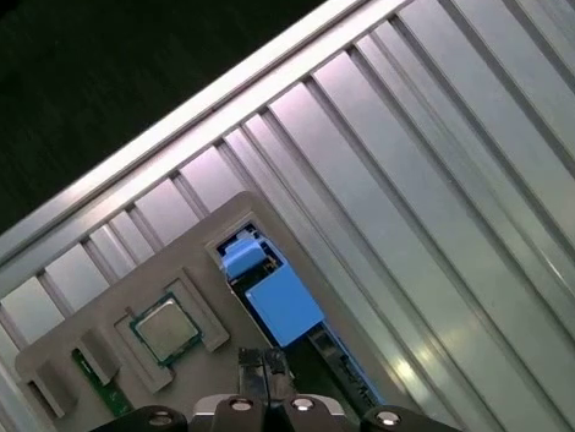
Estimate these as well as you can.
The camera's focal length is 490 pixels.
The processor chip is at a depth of 32 centimetres.
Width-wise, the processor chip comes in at 3 centimetres.
